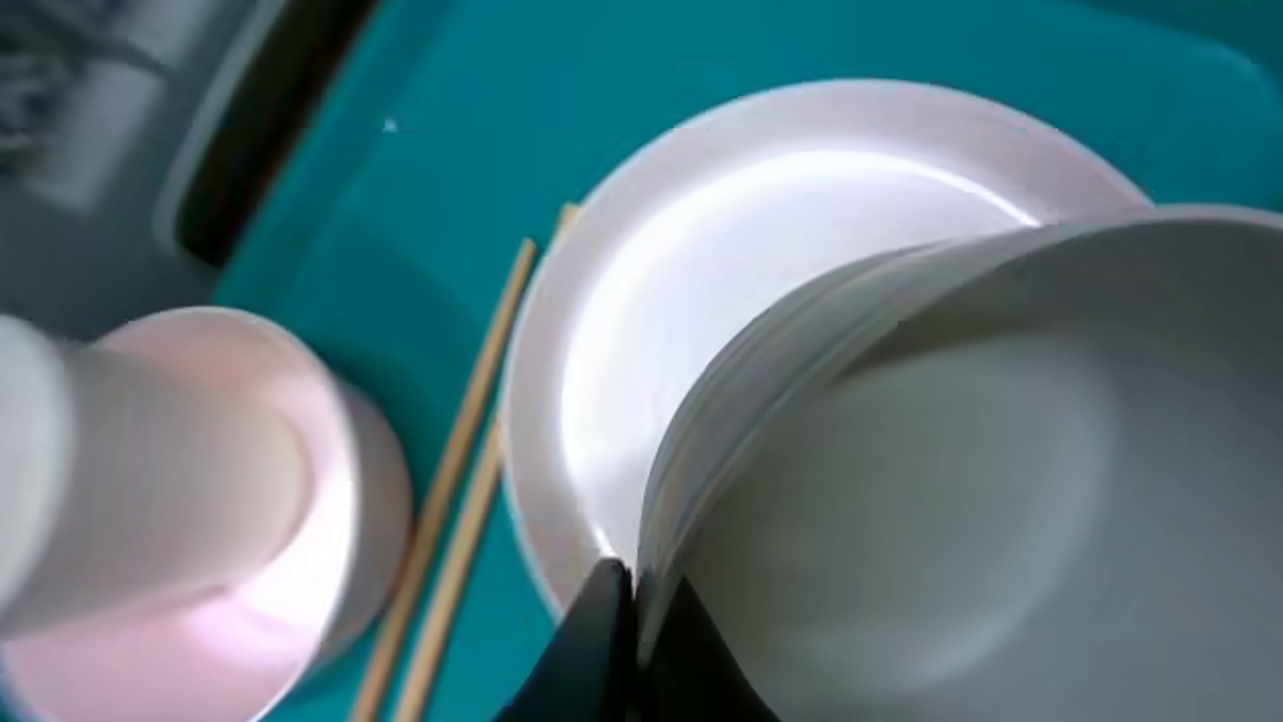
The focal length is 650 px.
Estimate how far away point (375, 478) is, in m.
0.204
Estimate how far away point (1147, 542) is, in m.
0.100
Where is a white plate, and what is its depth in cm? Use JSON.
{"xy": [664, 343], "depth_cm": 21.8}
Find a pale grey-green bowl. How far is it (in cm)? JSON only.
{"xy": [963, 500], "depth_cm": 11.1}
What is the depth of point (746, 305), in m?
0.216
